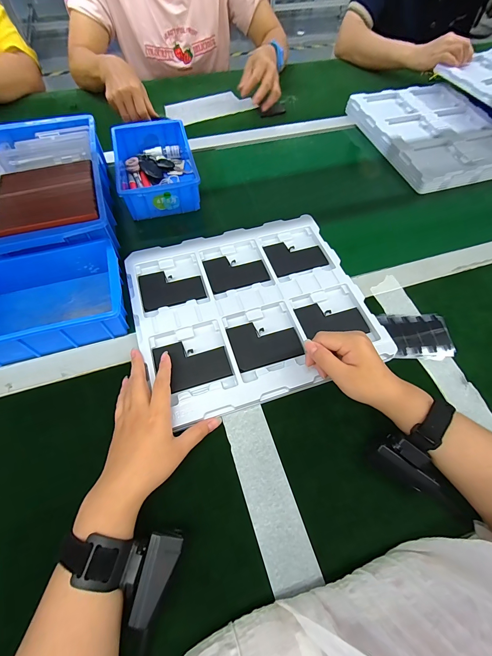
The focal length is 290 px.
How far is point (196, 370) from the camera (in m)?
0.377
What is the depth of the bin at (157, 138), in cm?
54.3
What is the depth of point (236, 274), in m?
0.449
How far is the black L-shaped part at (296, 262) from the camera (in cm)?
46.8
